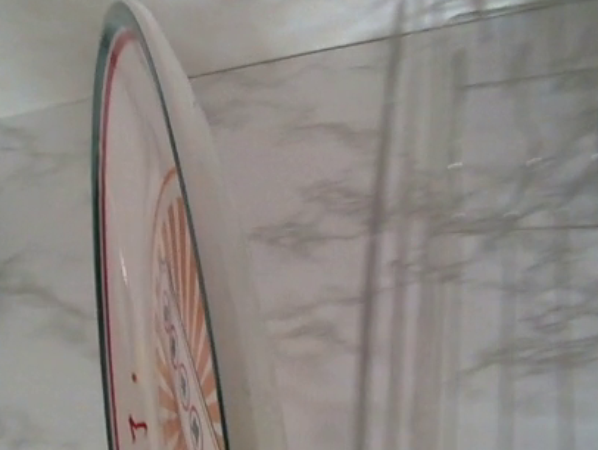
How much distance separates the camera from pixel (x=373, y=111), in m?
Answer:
The camera is 0.467 m from pixel (x=373, y=111).
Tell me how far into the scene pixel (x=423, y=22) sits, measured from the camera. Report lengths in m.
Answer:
I'd say 0.471 m.
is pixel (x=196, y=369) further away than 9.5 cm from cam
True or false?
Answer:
True.
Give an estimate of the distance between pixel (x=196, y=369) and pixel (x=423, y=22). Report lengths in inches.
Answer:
~15.5 in
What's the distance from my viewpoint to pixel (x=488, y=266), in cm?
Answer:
That's 38.3 cm.
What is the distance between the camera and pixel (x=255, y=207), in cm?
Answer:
About 47.5 cm.
